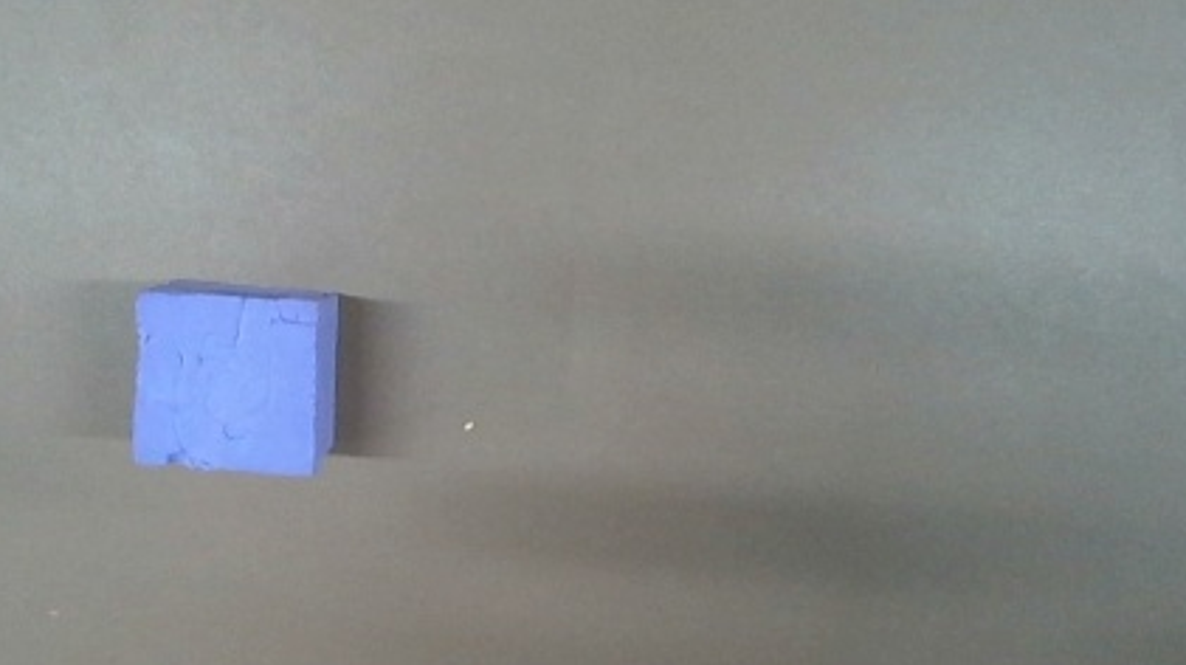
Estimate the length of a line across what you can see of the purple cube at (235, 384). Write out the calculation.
Physical size ≈ 6.1 cm
Edges: (231, 471), (241, 288)
Apparent size = sqrt((241 - 231)^2 + (471 - 288)^2) = 183 px
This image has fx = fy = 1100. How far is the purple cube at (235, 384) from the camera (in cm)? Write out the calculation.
Distance = focal length * physical size / apparent size = 1100 * 6.1 / 183 = 36.7 cm
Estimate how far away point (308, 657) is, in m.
0.44
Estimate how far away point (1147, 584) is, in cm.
42.5
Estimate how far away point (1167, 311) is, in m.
0.41
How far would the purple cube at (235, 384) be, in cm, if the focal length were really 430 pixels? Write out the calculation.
Distance = focal length * physical size / apparent size = 430 * 6.1 / 183 = 14.3 cm
